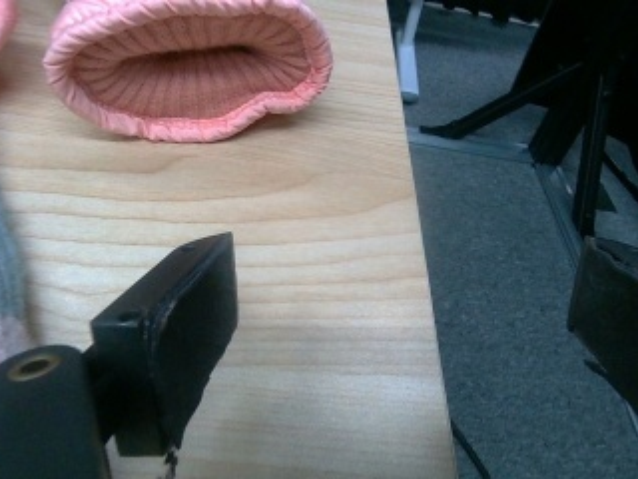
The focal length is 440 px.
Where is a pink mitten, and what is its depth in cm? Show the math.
Position in the image: (172, 70)
Opposite edges: (46, 70), (329, 70)
Size in pixels = 329 - 46 = 283 px
Actual size ≈ 9.7 cm
Depth = focal length · actual size / size in pixels = 440 · 9.7 / 283 = 15.1 cm
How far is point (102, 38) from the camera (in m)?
0.14
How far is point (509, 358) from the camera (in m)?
0.83
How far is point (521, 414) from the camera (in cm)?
76.6
